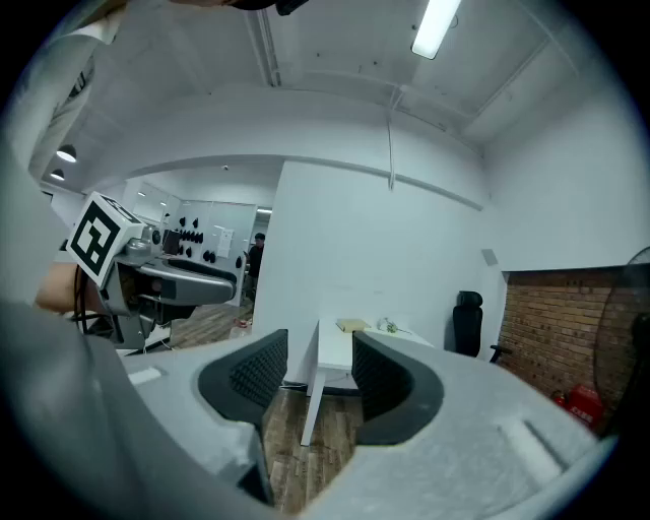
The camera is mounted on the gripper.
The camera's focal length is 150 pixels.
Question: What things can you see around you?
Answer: I see a white table, an office chair, a brick wall section, a ceiling light, a person in the background and black gripper fingers.

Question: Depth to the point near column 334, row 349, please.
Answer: 0.73 meters

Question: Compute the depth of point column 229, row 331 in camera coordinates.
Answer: 1.87 meters

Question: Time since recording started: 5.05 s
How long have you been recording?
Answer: 5.05 seconds

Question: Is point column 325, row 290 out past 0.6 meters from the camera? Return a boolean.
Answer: true

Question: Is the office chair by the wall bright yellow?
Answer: No, it's black.

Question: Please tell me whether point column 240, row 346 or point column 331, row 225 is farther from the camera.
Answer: point column 331, row 225

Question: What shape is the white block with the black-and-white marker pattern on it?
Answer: Cube

